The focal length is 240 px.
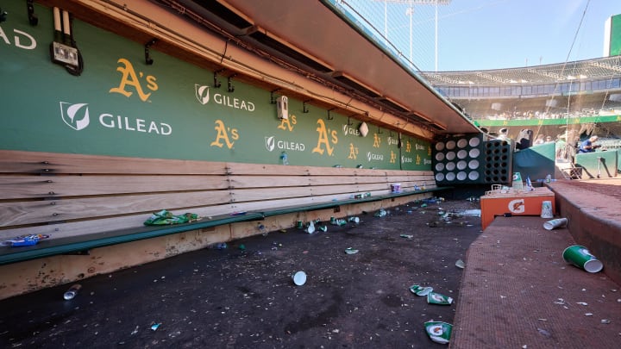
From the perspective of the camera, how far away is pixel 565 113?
36.2 metres

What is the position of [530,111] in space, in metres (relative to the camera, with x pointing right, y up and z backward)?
(35.50, 10.18, -39.41)

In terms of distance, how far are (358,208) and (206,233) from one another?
378 centimetres

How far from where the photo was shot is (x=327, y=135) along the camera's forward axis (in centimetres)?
547

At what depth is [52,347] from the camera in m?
1.30

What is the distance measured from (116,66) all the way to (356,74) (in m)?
3.75

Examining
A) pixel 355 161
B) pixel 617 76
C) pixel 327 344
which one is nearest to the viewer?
pixel 327 344

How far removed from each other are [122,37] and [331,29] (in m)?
2.44

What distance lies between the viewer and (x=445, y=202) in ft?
28.5

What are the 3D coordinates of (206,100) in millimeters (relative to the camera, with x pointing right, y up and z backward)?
(-1428, 1019, -3348)

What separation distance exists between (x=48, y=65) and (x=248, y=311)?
2.73 meters

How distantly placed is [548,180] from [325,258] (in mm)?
8479

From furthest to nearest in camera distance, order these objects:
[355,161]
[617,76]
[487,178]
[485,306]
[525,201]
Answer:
1. [617,76]
2. [487,178]
3. [355,161]
4. [525,201]
5. [485,306]

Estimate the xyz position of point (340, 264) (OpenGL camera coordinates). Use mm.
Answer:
(303, -923, -2482)

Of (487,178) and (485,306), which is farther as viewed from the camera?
(487,178)

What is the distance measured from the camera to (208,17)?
300cm

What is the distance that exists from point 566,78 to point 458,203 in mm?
46850

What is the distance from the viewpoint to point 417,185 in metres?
8.53

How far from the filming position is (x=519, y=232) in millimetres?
2150

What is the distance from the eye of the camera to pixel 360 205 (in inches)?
238

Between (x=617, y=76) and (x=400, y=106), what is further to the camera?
(x=617, y=76)

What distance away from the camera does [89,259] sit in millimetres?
2174

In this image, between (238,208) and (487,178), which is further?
(487,178)
